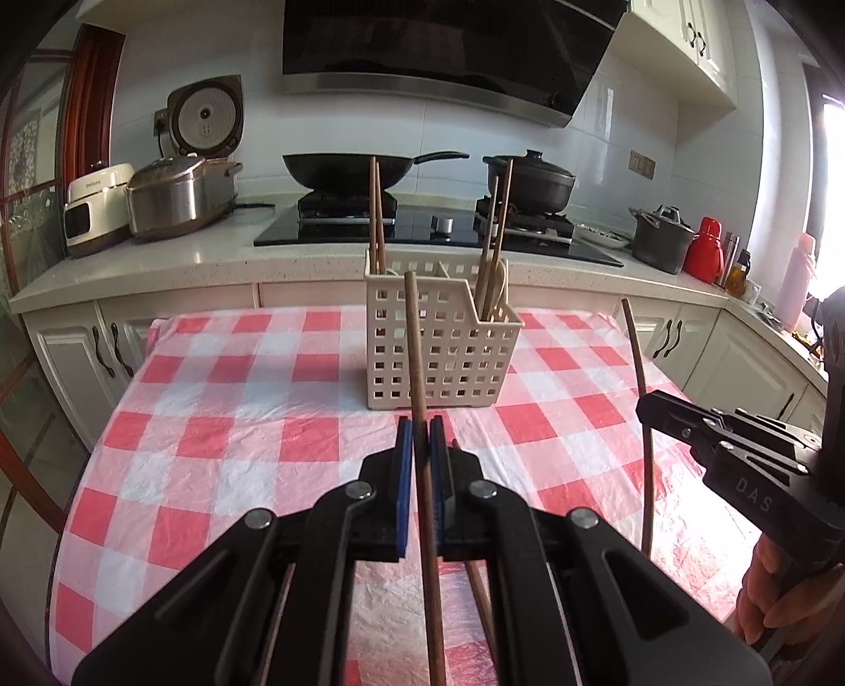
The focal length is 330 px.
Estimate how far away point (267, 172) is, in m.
0.84
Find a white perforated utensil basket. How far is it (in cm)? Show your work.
Position in the image: (468, 353)
Edge pixels: (367, 329), (522, 326)
Span in the image = √((522 - 367)² + (329 - 326)²) = 155 px
Actual span ≈ 14.1 cm
Depth = focal length × actual span / span in the image = 330 × 14.1 / 155 = 30.0 cm
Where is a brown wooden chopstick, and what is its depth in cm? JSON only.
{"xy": [432, 606], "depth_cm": 9.0}
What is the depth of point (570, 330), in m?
0.54
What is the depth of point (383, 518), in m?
0.07
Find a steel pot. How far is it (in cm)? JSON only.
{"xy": [541, 187], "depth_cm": 66.4}
